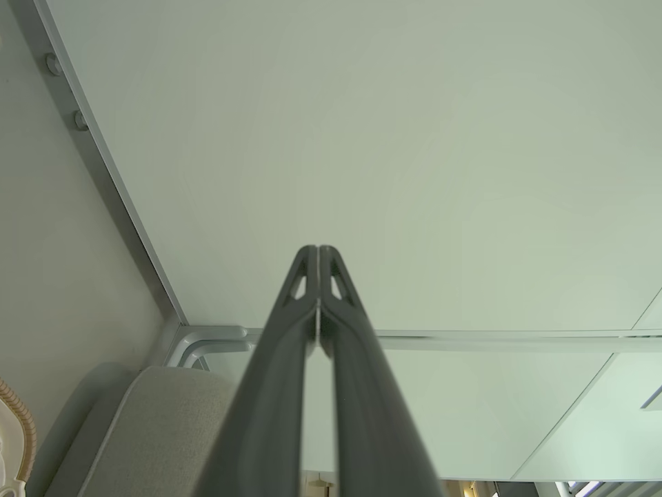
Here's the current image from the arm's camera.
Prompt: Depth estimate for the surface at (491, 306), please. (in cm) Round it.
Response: I'd say 80 cm.

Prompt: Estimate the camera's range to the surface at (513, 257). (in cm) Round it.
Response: The camera is 70 cm from the surface at (513, 257).

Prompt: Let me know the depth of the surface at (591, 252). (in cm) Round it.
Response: 68 cm.

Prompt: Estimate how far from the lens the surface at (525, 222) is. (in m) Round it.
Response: Depth: 0.64 m.

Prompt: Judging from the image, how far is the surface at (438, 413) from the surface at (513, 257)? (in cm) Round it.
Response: I'd say 64 cm.

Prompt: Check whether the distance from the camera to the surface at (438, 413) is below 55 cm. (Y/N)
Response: N

